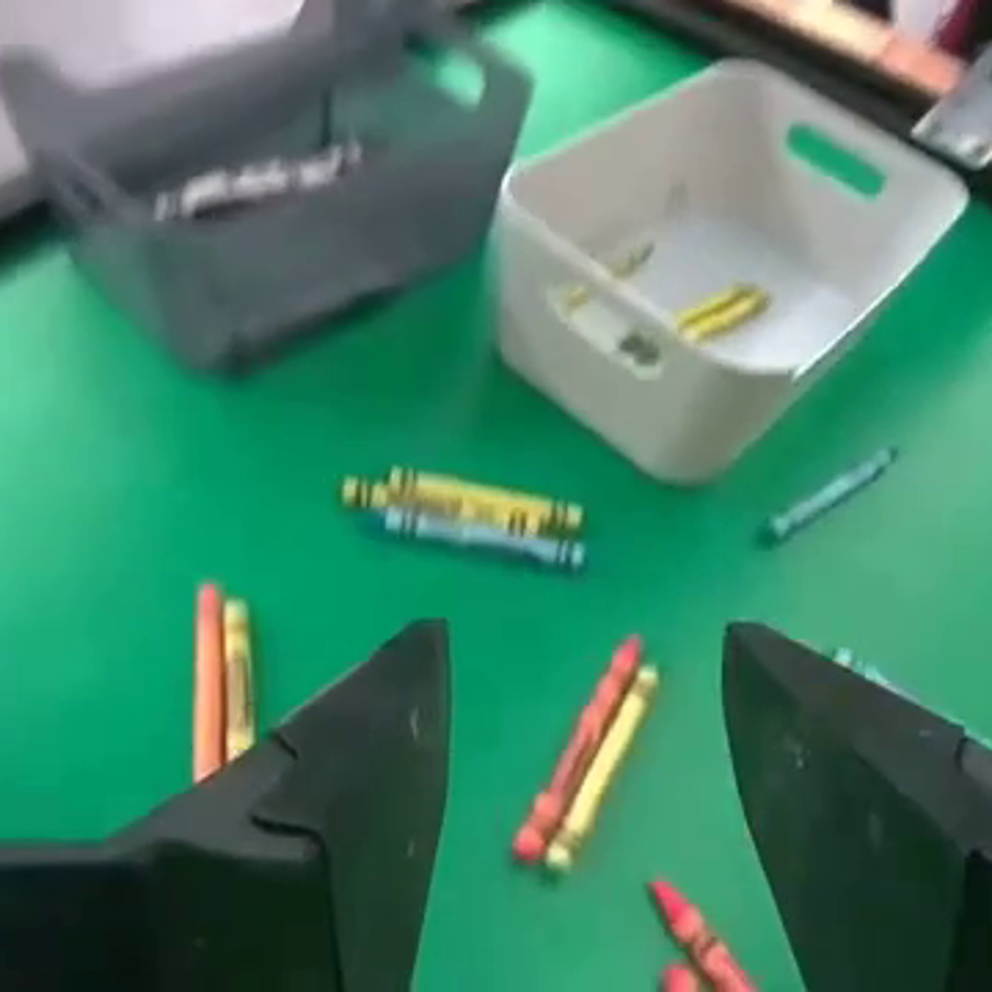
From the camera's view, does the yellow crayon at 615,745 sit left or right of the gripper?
Right
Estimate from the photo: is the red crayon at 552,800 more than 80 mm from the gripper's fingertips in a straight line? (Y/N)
Y
